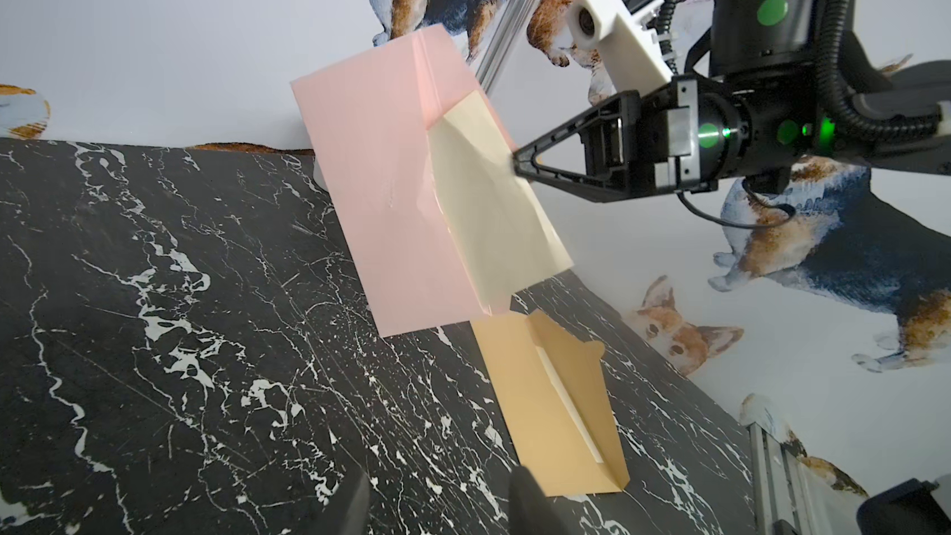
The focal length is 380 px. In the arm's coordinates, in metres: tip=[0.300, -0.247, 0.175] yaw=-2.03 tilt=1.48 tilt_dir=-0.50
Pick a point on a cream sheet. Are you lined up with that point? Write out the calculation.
Cream sheet: pixel (488, 203)
Where the gripper would land if lowered straight down: below the picture
Offset right in the picture ≈ 0.032 m
Offset up in the picture ≈ 0.189 m
Picture right, in the arm's axes = (cos(yaw), sin(yaw)) = (cos(-2.03), sin(-2.03)) = (-0.443, -0.896)
Picture up, in the arm's axes = (-sin(yaw), cos(yaw)) = (0.896, -0.443)
Move = offset right × picture right + offset up × picture up = 0.032 × (-0.443, -0.896) + 0.189 × (0.896, -0.443) = (0.155, -0.112) m
New position = tip + move = (0.300, -0.247) + (0.155, -0.112) = (0.455, -0.359) m
Distance to move = √(0.155² + (-0.112)²) = 0.191 m
Lined up (within 0.02 m)? 0.191 ≥ 0.02, so no
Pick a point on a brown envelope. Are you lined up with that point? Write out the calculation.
Brown envelope: pixel (549, 406)
Where the gripper would land if lowered straight down: below the picture
Offset right in the picture ≈ 0.203 m
Offset up in the picture ≈ 0.212 m
Picture right, in the arm's axes = (cos(yaw), sin(yaw)) = (cos(-2.03), sin(-2.03)) = (-0.443, -0.896)
Picture up, in the arm's axes = (-sin(yaw), cos(yaw)) = (0.896, -0.443)
Move = offset right × picture right + offset up × picture up = 0.203 × (-0.443, -0.896) + 0.212 × (0.896, -0.443) = (0.100, -0.276) m
New position = tip + move = (0.300, -0.247) + (0.100, -0.276) = (0.400, -0.523) m
Distance to move = √(0.100² + (-0.276)²) = 0.294 m
Lined up (within 0.02 m)? 0.294 ≥ 0.02, so no
